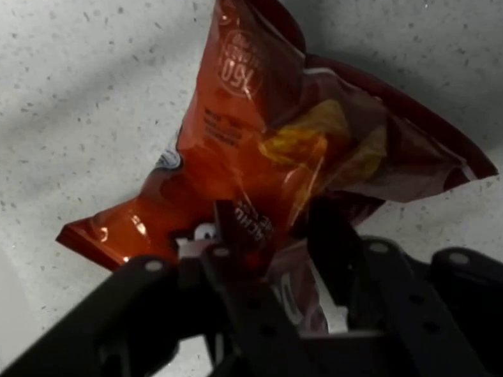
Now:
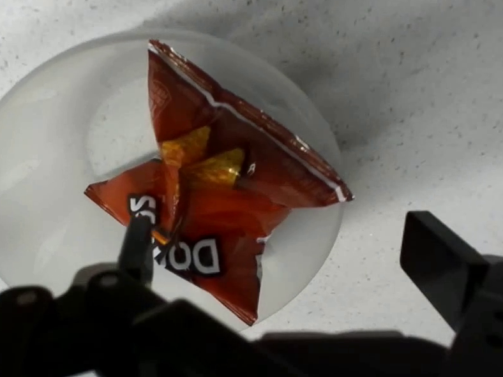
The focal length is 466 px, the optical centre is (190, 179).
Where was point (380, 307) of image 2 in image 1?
out of view
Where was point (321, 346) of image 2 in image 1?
on the gripper
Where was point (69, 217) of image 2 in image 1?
out of view
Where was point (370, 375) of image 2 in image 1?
on the gripper
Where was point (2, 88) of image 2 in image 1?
out of view
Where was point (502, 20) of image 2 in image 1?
hidden
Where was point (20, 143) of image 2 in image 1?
out of view
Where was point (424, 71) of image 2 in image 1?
hidden
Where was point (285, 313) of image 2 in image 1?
out of view
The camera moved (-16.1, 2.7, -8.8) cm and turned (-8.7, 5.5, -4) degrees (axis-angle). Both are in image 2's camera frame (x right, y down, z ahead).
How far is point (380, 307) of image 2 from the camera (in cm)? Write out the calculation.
Match in image 1: out of view, so can't triangulate
Estimated depth ≈ 42.2 cm
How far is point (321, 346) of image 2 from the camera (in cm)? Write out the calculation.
Match in image 1: it moves with the camera, so can't triangulate
Estimated depth ≈ 9.0 cm
